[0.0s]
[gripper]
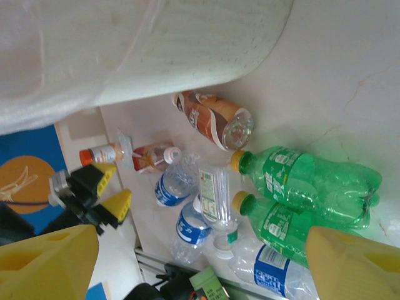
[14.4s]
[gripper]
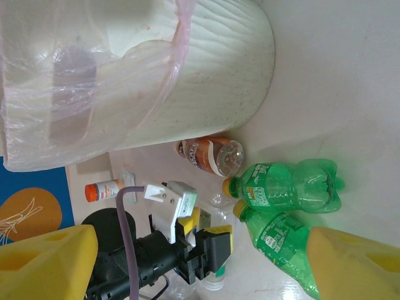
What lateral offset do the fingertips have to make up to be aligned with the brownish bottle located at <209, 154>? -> Right 12 mm.
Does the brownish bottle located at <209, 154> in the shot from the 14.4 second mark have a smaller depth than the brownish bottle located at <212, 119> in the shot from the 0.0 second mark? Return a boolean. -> False
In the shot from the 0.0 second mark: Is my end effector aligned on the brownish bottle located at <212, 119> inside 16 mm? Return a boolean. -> False
